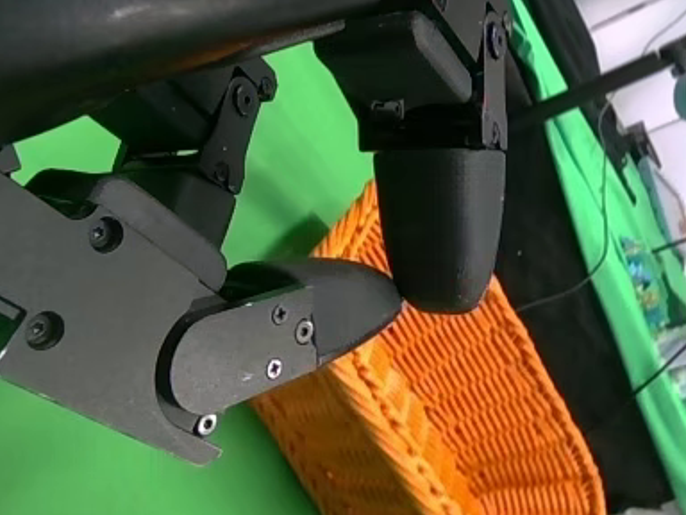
Measured from the camera, the spot at (645, 503) is one thousand twenty-seven millimetres away.
Of the pair the spot at (299, 476) and the spot at (343, 118), the one farther out is the spot at (343, 118).
The spot at (406, 133) appears at a camera distance of one hundred forty-eight millimetres.
In terms of distance to the camera, between the spot at (133, 403) and the spot at (613, 383) the larger belongs to the spot at (613, 383).
The spot at (572, 251) appears at a camera distance of nine hundred fifteen millimetres.
distance from the spot at (613, 383) to the spot at (299, 476) is roughly seven hundred thirty-two millimetres
